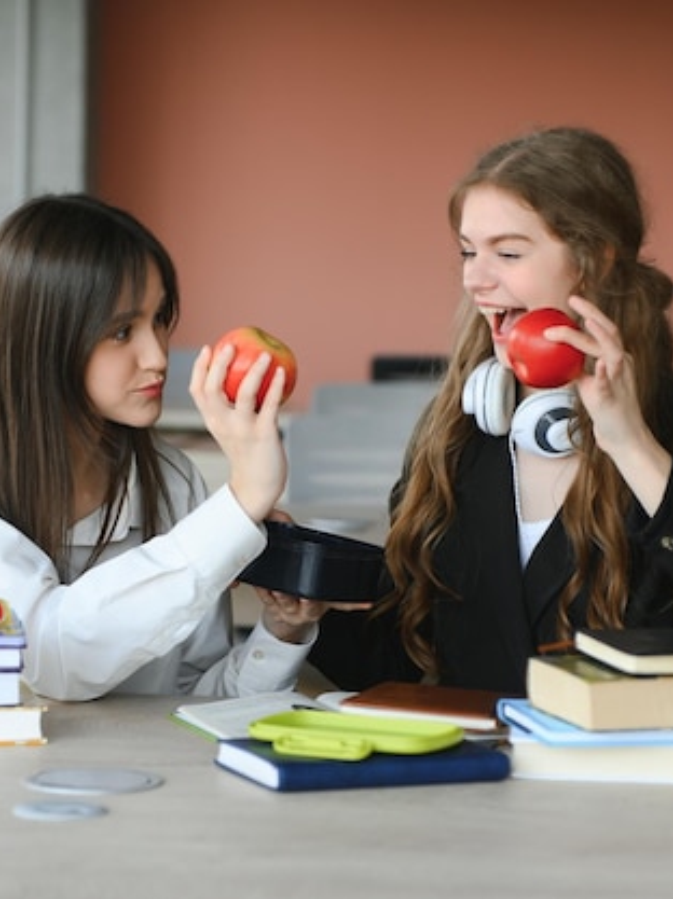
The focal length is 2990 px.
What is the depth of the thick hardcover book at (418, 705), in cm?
240.7
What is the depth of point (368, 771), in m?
2.256
